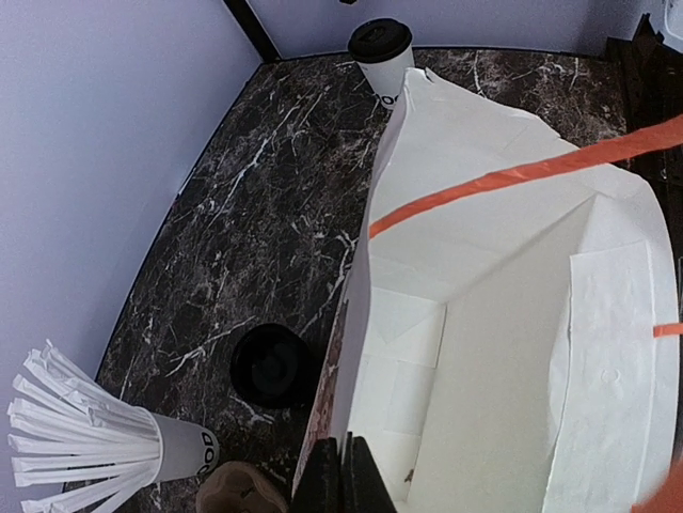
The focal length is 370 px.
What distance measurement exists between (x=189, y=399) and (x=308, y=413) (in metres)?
0.179

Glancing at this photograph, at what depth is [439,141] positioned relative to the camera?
13.5 cm

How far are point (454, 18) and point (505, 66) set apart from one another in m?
0.162

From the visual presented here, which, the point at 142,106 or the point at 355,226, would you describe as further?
the point at 142,106

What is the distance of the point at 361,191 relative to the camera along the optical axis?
47.4 cm

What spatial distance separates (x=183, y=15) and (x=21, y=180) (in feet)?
1.410

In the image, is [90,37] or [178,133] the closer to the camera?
[90,37]

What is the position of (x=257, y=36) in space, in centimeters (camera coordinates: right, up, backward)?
(-17.2, 50.8, -72.7)

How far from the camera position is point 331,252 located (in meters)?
0.452

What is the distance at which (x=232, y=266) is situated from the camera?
506 mm

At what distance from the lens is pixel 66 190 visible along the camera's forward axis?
1.534ft

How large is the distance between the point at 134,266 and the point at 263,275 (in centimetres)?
30.2

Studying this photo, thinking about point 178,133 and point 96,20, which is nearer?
point 96,20

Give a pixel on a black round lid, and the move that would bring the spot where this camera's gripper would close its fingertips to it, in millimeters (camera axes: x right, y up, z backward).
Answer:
(275,366), offset (-61, -57, -272)

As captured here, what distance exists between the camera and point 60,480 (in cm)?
23.9

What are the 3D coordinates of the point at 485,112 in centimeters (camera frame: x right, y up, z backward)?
(5.5, 5.2, -11.8)

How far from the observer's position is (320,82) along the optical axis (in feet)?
2.034

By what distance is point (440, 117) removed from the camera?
12.3 centimetres
